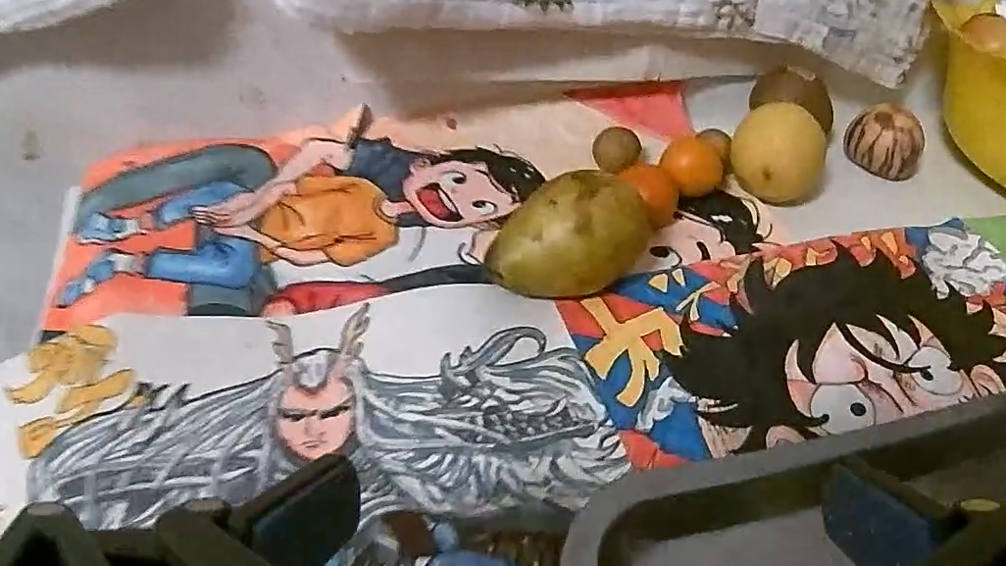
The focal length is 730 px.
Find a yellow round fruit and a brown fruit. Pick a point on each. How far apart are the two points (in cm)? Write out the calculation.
Yellow round fruit: pixel (778, 146), depth ≈ 38.2 cm
Brown fruit: pixel (614, 151), depth ≈ 40.5 cm
Offset in the image plane ≈ 8.9 cm
Depth offset = 40.5 - 38.2 = 2.3 cm
Total distance = √(offset in the image plane² + depth offset²) = √(8.9² + 2.3²) = 9.2 cm
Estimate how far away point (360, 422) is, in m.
0.257
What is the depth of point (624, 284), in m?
0.337
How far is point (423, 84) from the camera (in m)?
0.405
